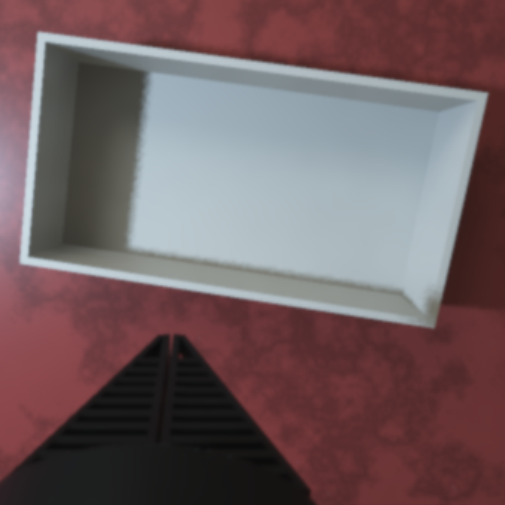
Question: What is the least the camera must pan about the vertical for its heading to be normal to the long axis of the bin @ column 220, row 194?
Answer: Around 9°.

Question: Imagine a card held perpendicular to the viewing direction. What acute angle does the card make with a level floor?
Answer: Around 9°.

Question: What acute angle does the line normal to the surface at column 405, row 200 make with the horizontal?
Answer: Around 90°.

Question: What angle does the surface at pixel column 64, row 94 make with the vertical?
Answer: Around 0°.

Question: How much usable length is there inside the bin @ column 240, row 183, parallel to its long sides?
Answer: Around 18.2 cm.

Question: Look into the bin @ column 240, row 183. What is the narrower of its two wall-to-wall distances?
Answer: Around 9.4 cm.

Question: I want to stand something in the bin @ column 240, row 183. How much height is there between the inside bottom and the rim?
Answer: Around 4.5 cm.

